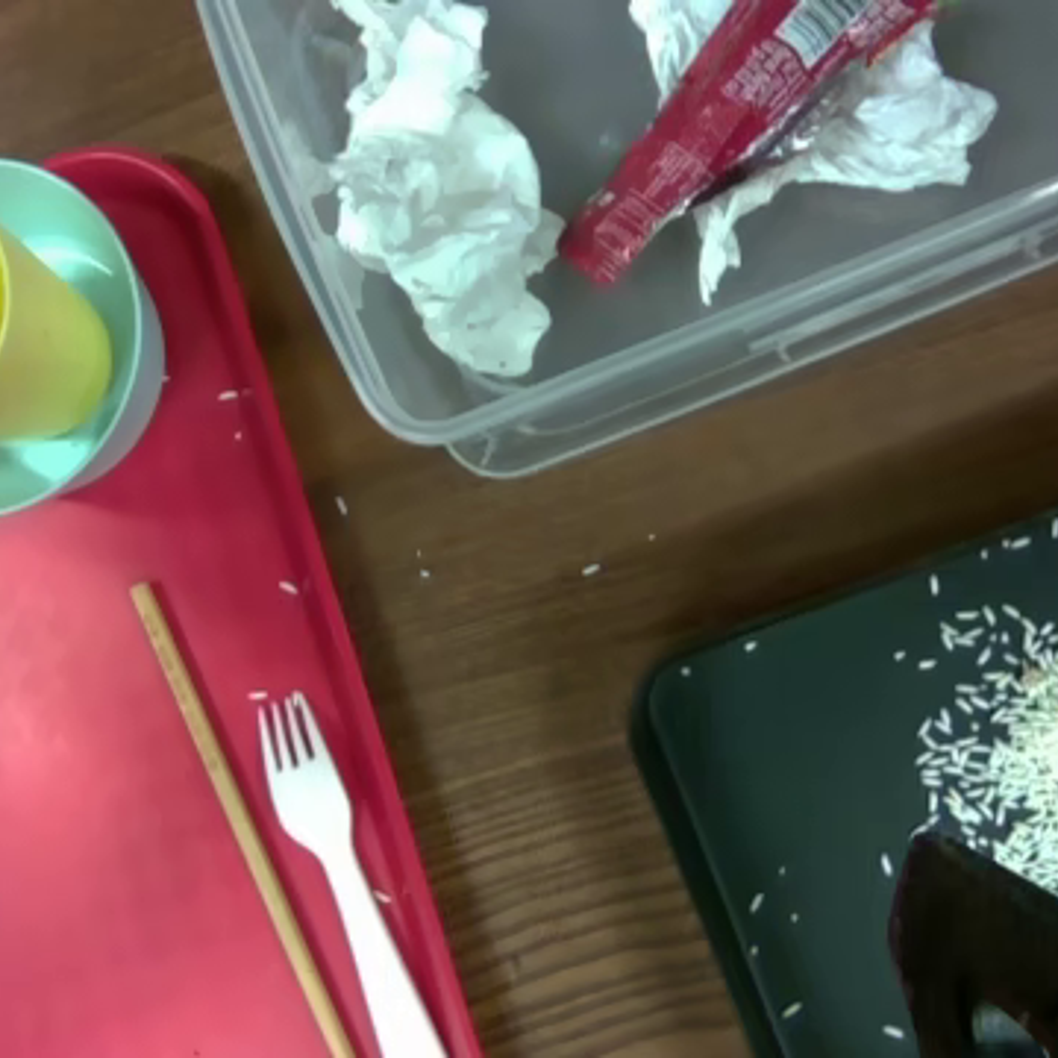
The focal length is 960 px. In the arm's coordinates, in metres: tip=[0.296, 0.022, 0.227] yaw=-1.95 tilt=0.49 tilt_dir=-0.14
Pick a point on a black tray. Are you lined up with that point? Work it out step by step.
Black tray: pixel (794, 824)
Where the gripper would land: (525, 662)
Error right in the picture ≈ 0.087 m
Error up in the picture ≈ -0.051 m
Picture right, in the arm's axes = (cos(yaw), sin(yaw)) = (cos(-1.95), sin(-1.95)) = (-0.370, -0.929)
Picture up, in the arm's axes = (-sin(yaw), cos(yaw)) = (0.929, -0.370)
Move = error right × picture right + error up × picture up = 0.087 × (-0.370, -0.929) + (-0.051) × (0.929, -0.370) = (-0.080, -0.062) m
Target = tip + move = (0.296, 0.022) + (-0.080, -0.062) = (0.216, -0.040) m
Length of the move = √((-0.080)² + (-0.062)²) = 0.101 m
Lined up (within 0.02 m)? 0.101 ≥ 0.02, so no
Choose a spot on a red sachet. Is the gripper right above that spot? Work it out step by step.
Red sachet: pixel (724, 133)
Where the gripper would land: (525, 662)
Error right in the picture ≈ 0.062 m
Error up in the picture ≈ 0.165 m
Picture right, in the arm's axes = (cos(yaw), sin(yaw)) = (cos(-1.95), sin(-1.95)) = (-0.370, -0.929)
Picture up, in the arm's axes = (-sin(yaw), cos(yaw)) = (0.929, -0.370)
Move = error right × picture right + error up × picture up = 0.062 × (-0.370, -0.929) + 0.165 × (0.929, -0.370) = (0.130, -0.119) m
Target = tip + move = (0.296, 0.022) + (0.130, -0.119) = (0.426, -0.097) m
Length of the move = √(0.130² + (-0.119)²) = 0.176 m
Lined up (within 0.02 m)? 0.176 ≥ 0.02, so no
